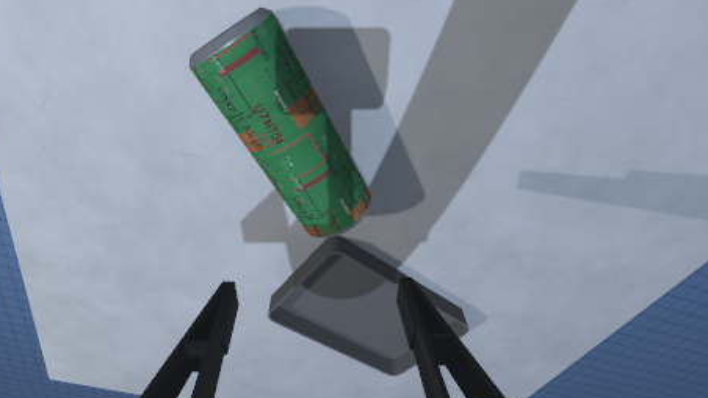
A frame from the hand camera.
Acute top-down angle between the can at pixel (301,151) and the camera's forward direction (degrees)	21
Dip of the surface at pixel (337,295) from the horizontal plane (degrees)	0
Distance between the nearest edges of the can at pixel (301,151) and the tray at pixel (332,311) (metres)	0.03
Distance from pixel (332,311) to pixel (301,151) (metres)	0.20
